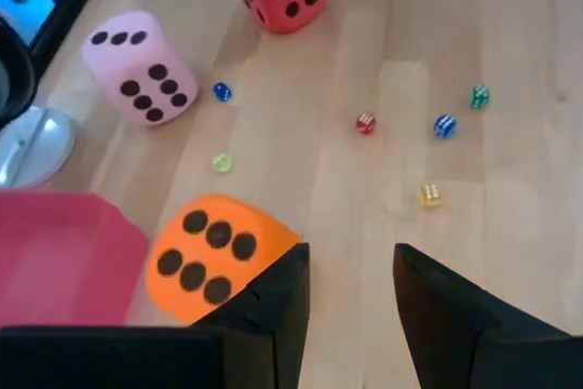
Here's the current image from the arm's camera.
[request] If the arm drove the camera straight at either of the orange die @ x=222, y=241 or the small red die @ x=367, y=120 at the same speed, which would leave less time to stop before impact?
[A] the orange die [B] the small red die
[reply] [A] the orange die
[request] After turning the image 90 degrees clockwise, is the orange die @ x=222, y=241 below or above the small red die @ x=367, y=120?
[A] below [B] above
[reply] [B] above
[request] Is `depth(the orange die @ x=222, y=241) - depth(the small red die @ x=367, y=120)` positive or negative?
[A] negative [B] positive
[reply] [A] negative
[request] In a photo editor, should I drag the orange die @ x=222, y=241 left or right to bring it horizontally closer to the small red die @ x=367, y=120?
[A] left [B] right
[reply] [B] right
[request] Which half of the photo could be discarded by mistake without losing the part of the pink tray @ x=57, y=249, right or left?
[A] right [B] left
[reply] [A] right
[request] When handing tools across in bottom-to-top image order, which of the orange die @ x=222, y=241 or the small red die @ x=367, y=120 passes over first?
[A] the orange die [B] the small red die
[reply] [A] the orange die
